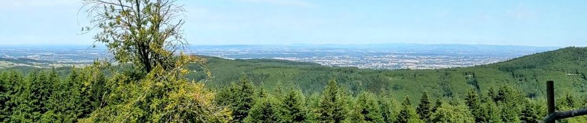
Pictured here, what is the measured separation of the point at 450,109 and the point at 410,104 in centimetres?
562

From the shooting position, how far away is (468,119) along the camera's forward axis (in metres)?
71.3

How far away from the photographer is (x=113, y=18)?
770 inches

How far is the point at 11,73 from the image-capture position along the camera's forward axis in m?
68.7

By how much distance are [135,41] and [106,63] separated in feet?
3.97

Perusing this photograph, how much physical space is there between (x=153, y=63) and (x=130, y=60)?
0.75 meters

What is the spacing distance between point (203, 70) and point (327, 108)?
3815 cm

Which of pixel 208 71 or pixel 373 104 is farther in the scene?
pixel 373 104

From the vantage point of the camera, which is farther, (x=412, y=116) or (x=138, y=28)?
(x=412, y=116)

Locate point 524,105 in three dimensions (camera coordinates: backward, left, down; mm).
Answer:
(-75055, -33454, 6418)

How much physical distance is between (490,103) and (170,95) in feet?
211

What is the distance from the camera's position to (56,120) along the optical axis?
2482 inches

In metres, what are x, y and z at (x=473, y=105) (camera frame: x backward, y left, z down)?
(-75.40, -25.90, 6.34)

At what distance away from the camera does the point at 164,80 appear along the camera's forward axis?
19.1 metres

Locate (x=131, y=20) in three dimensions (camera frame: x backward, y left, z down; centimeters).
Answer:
(-1959, 540, -141)

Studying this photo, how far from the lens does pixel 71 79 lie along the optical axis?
2534 inches

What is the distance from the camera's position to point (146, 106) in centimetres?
1919

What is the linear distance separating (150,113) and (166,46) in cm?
238

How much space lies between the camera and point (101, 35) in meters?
19.6

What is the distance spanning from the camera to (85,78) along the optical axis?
20540 millimetres

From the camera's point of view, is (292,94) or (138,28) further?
(292,94)
